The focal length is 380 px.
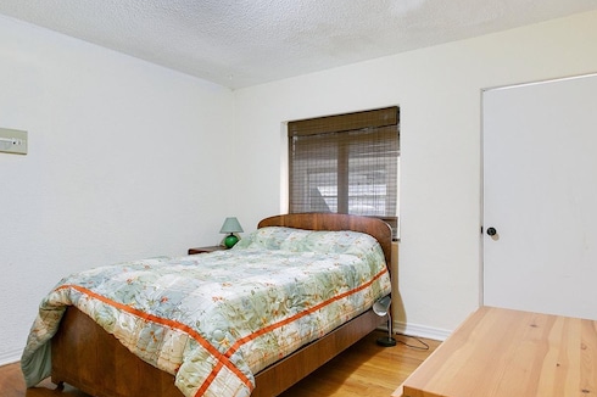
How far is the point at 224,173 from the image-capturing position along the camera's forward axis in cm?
434

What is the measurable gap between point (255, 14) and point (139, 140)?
1633mm

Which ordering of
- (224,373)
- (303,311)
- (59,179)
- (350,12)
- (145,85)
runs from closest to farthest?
(224,373), (303,311), (350,12), (59,179), (145,85)

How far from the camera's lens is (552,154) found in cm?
256

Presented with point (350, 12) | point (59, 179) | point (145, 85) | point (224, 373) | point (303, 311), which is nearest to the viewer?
point (224, 373)

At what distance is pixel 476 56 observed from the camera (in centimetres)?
287

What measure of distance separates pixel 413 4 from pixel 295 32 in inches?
35.4

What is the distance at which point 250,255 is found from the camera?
119 inches

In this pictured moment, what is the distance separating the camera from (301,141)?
4.00 m

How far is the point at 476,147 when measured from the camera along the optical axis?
9.34 feet

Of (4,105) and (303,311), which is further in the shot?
(4,105)

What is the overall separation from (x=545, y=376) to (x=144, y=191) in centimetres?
345

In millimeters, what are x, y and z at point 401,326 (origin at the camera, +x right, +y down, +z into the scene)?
(892, 1110, 3177)

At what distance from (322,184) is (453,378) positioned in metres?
3.09

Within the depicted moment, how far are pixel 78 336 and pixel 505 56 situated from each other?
11.0 feet

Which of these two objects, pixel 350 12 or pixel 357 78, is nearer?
pixel 350 12

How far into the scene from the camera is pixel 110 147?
3369 mm

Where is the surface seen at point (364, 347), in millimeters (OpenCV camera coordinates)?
(526, 1174, 2914)

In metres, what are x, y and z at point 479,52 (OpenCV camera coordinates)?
(1.40, -1.12, 2.86)

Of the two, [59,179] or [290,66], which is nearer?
[59,179]

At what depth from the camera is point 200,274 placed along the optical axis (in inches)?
86.7

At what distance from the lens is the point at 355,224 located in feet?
11.0

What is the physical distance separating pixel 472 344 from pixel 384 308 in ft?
6.59
